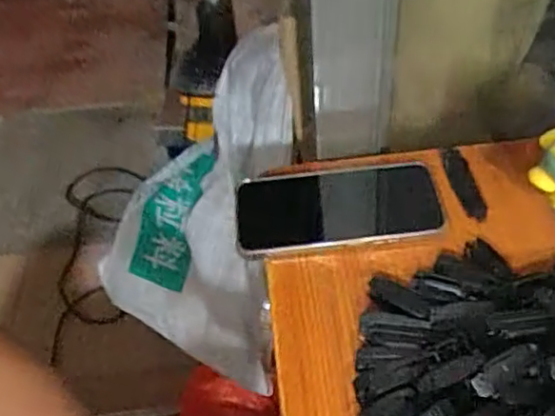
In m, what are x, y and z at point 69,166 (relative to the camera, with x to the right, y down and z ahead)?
(-0.471, -0.095, 1.471)

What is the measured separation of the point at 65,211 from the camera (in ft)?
4.50

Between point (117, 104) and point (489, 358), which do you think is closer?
point (489, 358)

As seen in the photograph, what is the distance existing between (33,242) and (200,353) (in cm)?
65.3

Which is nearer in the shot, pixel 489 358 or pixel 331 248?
pixel 489 358

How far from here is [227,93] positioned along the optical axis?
814 mm

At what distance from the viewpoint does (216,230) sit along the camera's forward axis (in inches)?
30.59

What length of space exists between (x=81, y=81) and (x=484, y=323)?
1466mm

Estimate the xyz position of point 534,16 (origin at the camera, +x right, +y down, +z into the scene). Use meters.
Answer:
(0.342, -0.255, 0.803)

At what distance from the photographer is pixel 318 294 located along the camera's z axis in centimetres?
46.4

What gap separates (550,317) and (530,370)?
4.6 cm

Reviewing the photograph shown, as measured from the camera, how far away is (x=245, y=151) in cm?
79.1

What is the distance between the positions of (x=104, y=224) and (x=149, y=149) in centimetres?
20.0

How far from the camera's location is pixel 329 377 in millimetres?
421

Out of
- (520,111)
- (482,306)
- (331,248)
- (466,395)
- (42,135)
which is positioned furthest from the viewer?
(42,135)

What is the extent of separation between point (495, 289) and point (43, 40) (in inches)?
65.29

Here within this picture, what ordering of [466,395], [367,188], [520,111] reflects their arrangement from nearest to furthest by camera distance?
[466,395], [367,188], [520,111]

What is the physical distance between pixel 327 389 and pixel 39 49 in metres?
1.60

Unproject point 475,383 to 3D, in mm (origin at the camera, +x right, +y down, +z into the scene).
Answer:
(120, 106, 368)

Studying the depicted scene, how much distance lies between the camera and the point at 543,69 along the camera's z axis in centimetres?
112.0

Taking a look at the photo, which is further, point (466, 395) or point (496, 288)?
point (496, 288)

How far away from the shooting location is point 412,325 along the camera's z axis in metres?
0.42

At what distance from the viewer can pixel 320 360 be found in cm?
43.0
